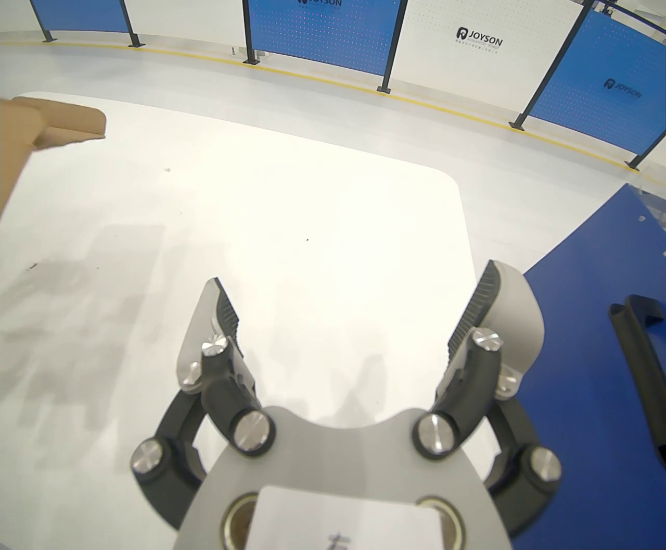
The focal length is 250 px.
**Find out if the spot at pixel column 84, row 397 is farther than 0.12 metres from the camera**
Yes.

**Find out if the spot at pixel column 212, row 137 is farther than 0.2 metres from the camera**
Yes.

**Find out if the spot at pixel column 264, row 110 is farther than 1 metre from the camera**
Yes.

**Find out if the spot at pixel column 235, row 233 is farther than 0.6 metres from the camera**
No.

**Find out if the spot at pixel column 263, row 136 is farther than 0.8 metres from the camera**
No.

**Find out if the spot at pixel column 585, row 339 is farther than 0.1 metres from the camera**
Yes.

